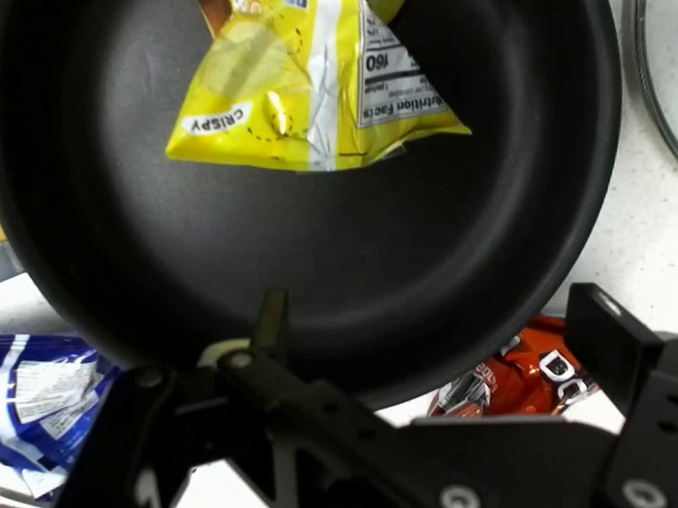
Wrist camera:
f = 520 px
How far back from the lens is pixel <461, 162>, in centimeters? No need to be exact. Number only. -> 29
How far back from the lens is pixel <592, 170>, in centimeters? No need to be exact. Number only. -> 24
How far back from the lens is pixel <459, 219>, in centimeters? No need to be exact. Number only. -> 30
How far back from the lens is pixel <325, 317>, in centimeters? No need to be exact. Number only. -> 31
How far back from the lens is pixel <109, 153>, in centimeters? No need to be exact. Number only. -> 27
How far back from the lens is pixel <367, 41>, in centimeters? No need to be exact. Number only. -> 19
